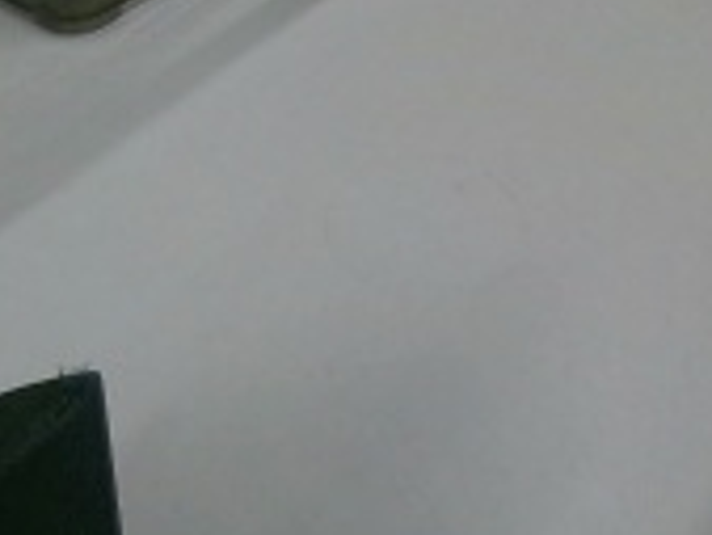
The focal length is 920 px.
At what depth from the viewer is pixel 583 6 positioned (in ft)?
0.759

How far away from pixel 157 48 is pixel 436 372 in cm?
10.6

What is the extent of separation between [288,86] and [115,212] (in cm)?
5.0

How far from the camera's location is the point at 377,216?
0.181 metres

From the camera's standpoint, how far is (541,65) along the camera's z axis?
0.214 m

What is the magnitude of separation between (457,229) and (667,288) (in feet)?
0.138

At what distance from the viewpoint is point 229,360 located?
159 millimetres

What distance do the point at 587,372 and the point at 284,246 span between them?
6.1 centimetres

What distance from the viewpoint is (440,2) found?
0.231 meters

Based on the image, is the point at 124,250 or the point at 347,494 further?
the point at 124,250

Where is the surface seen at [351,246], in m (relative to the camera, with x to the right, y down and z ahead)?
(0.000, -0.004, 0.176)

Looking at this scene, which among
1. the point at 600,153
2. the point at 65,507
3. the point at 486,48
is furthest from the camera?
the point at 486,48

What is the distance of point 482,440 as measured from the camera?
0.147 m

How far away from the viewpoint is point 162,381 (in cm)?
15.6

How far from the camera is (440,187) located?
0.613ft

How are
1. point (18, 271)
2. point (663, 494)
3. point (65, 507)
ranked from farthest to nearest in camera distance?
point (18, 271) → point (663, 494) → point (65, 507)

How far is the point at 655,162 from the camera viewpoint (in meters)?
0.193

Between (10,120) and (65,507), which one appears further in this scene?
(10,120)

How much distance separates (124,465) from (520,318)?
71 millimetres

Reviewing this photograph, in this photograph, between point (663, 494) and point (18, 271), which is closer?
point (663, 494)

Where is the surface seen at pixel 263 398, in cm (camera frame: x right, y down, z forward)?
(-1.5, 2.2, 15.3)

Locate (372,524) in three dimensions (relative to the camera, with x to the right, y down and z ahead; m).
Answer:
(0.003, 0.039, 0.137)

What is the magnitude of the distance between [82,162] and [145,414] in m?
0.063
